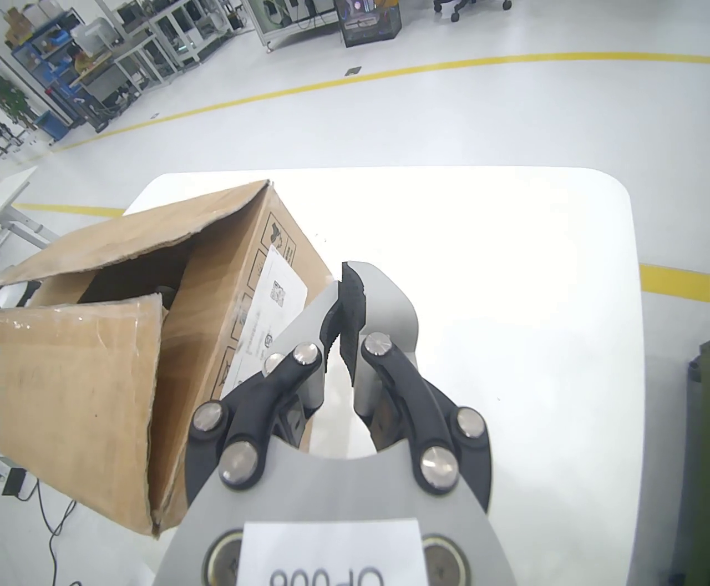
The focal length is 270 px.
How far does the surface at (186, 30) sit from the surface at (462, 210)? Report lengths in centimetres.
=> 570.2 centimetres.
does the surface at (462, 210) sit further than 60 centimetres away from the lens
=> No.
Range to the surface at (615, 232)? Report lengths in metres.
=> 0.260 metres.
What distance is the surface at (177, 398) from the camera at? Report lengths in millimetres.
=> 158 millimetres.
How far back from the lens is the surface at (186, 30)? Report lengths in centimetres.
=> 374.1 centimetres.
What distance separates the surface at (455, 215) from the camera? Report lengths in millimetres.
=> 340 millimetres.
